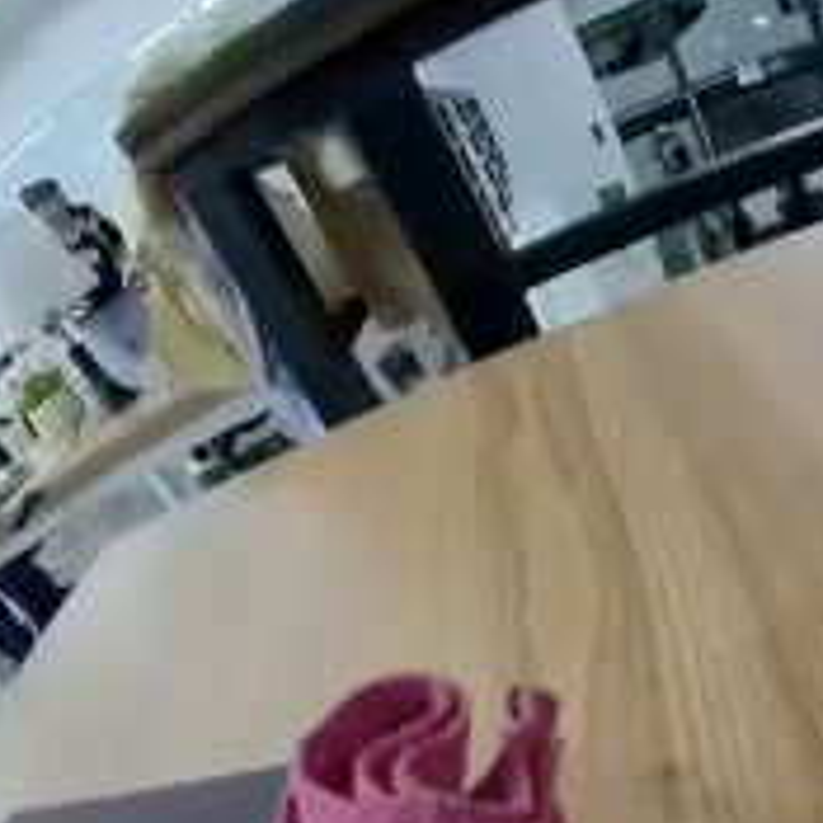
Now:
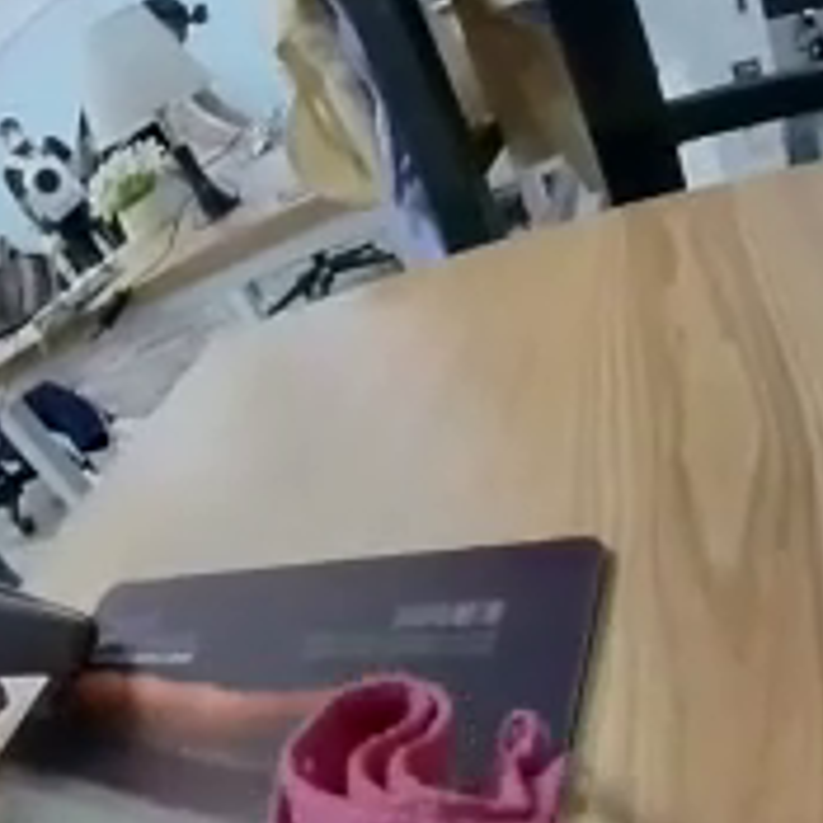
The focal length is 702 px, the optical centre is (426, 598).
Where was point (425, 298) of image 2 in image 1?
[297, 480]
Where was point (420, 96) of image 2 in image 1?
[275, 284]
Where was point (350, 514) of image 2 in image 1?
[221, 722]
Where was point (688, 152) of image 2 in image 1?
[546, 294]
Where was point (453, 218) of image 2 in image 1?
[324, 396]
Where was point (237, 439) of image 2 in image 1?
[124, 647]
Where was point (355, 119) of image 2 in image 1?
[221, 312]
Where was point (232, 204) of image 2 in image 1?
[132, 396]
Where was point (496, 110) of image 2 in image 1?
[355, 284]
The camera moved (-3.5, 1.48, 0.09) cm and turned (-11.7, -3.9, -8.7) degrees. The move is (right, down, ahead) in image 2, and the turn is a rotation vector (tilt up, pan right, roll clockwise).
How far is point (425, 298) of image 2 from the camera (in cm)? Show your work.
Same point in image 1: (297, 480)
Lens distortion: too large to triangulate
Estimated depth ~ 41.6 cm
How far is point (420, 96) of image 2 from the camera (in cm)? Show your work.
Same point in image 1: (275, 284)
Lens distortion: too large to triangulate
Estimated depth ~ 46.8 cm
